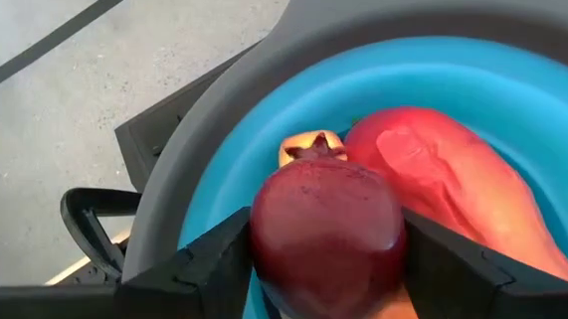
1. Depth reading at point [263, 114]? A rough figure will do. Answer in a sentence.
It's 117 mm away.
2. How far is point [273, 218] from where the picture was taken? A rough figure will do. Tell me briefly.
Depth: 85 mm.
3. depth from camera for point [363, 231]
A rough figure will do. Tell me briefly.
81 mm, roughly.
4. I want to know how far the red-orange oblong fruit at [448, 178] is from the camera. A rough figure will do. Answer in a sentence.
Its depth is about 110 mm.
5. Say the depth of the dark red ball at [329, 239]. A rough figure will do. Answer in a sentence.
It's 81 mm away.
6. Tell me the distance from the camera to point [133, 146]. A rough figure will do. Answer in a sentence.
It's roughly 731 mm from the lens.
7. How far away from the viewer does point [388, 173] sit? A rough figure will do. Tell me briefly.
Roughly 116 mm from the viewpoint.
